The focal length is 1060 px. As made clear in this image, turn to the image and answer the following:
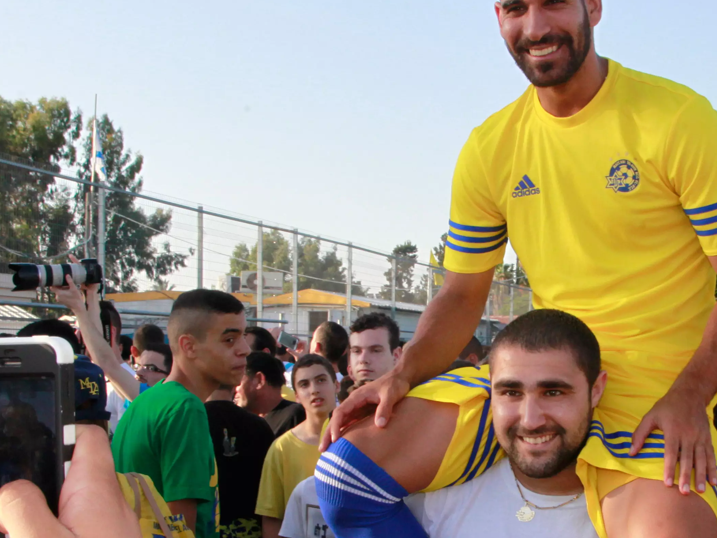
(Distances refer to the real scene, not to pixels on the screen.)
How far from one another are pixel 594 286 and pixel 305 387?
9.53 feet

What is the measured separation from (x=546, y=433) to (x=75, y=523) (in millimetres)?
1851

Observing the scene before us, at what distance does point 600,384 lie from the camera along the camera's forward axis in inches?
119

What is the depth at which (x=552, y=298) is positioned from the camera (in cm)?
337

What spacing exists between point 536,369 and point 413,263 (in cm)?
1654

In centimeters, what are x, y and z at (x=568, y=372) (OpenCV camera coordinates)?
(59, 29, 288)

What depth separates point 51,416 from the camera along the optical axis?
4.47ft

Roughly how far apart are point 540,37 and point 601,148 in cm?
38

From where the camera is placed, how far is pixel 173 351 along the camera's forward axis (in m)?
6.17

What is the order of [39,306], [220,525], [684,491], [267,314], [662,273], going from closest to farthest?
1. [684,491]
2. [662,273]
3. [220,525]
4. [39,306]
5. [267,314]

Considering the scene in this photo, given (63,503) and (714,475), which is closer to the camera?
(63,503)

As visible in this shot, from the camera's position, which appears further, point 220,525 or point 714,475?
point 220,525

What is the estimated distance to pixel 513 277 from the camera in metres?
25.3

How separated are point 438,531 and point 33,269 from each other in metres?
2.41

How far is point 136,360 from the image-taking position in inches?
403

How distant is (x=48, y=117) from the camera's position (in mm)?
47133

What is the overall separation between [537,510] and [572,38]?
140 cm

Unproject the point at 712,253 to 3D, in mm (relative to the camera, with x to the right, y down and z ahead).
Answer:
(1031, -47, 2993)

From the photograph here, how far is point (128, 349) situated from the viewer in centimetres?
1192

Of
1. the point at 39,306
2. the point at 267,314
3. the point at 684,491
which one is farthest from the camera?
the point at 267,314

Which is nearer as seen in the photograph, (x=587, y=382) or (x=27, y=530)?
(x=27, y=530)

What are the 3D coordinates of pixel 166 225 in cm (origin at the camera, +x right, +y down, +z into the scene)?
(-222, -49, 1302)

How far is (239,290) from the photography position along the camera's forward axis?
13.9m
